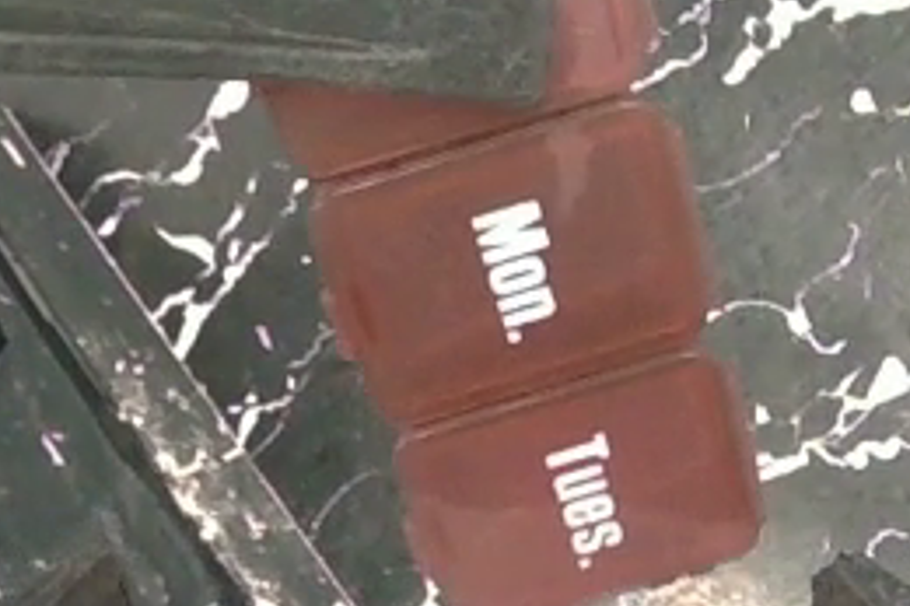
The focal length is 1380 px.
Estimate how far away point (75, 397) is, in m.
0.441
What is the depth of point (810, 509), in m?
0.352
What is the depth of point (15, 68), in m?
0.117
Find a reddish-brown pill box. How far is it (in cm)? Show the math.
Position in the image: (610, 485)
Edges: (411, 544), (747, 448)
Size in pixels = √((747 - 411)² + (544 - 448)²) = 349 px
Physical size ≈ 3.9 cm
Distance = focal length × physical size / size in pixels = 1380 × 3.9 / 349 = 15.4 cm
